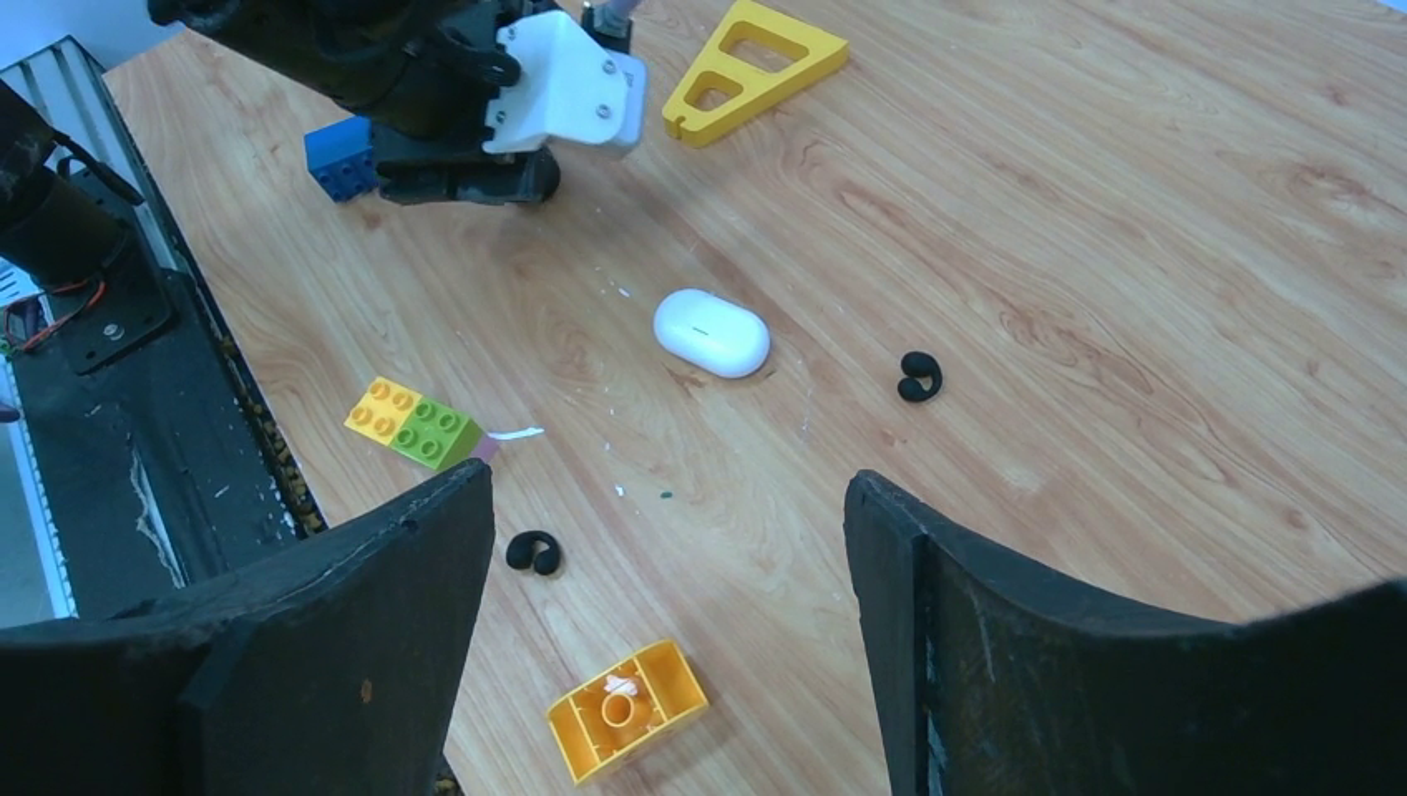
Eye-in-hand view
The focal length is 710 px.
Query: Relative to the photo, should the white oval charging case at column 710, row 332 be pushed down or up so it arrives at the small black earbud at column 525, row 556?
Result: down
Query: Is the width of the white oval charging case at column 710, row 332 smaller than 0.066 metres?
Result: yes
